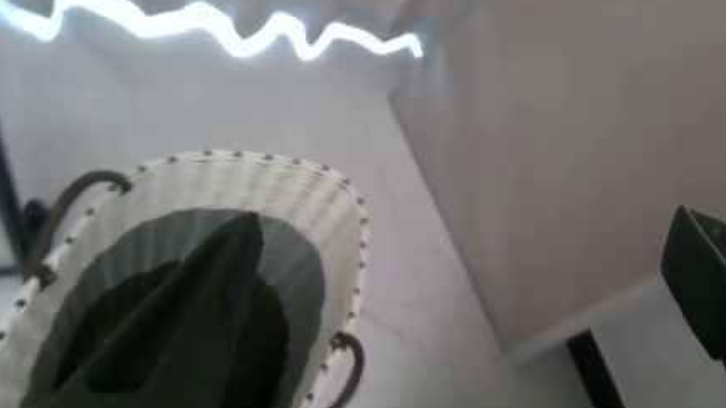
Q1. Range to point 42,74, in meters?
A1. It's 1.187 m away.

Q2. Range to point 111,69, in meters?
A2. It's 1.239 m away.

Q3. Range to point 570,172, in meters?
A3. It's 0.994 m away.

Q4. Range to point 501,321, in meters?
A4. It's 1.150 m away.

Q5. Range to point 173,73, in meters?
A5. It's 1.299 m away.

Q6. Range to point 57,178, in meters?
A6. It's 1.090 m away.

